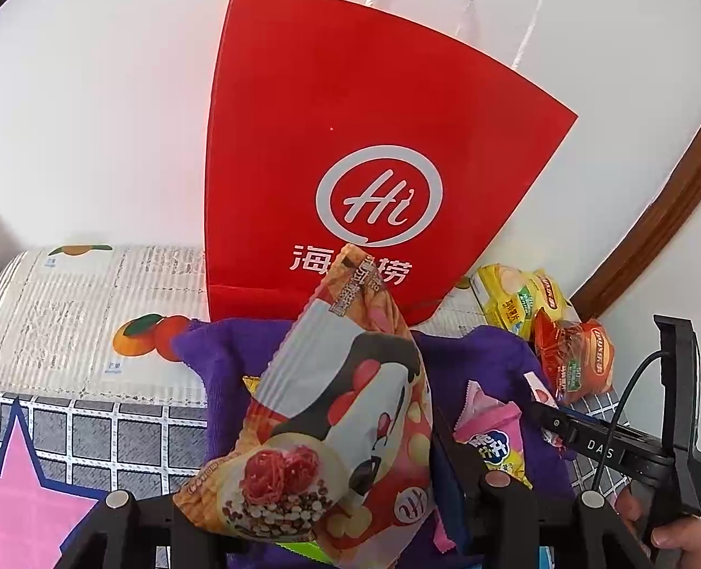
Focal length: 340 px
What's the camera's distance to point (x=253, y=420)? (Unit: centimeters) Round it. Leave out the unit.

7

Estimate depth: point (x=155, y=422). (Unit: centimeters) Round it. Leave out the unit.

21

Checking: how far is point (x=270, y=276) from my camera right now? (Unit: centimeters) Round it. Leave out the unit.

26

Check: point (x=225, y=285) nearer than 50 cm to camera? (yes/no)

Yes.

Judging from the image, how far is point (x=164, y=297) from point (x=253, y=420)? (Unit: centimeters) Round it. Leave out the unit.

28

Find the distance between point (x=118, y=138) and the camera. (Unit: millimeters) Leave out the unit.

235

